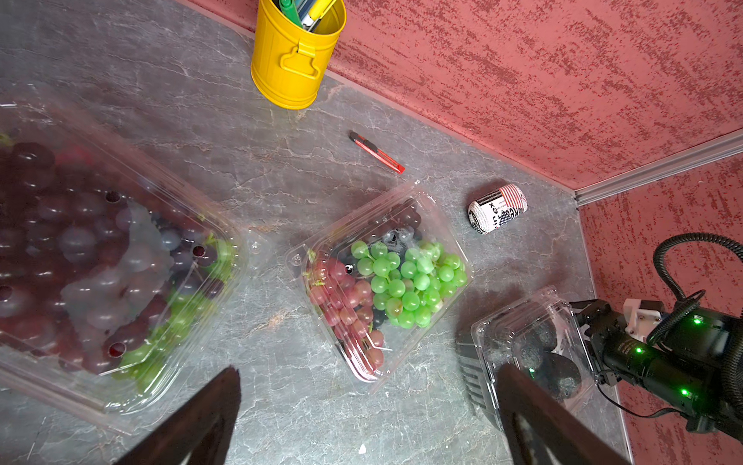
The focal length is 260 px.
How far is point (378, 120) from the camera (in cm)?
43.6
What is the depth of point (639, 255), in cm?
63.5
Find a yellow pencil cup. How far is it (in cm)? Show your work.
Pixel: (292, 52)
Endpoints: (254, 46), (330, 56)
Size in the image = sqrt((330 - 254)^2 + (56 - 46)^2) = 77 px
True size: about 9.0 cm
Distance from the camera = focal length * true size / size in the image = 260 * 9.0 / 77 = 30.4 cm
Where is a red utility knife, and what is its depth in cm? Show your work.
Pixel: (362, 142)
Endpoints: (349, 133), (403, 171)
Size in the image = sqrt((403 - 349)^2 + (171 - 133)^2) = 66 px
True size: about 10.3 cm
Distance from the camera = focal length * true size / size in the image = 260 * 10.3 / 66 = 40.6 cm
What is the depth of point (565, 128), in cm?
52.5
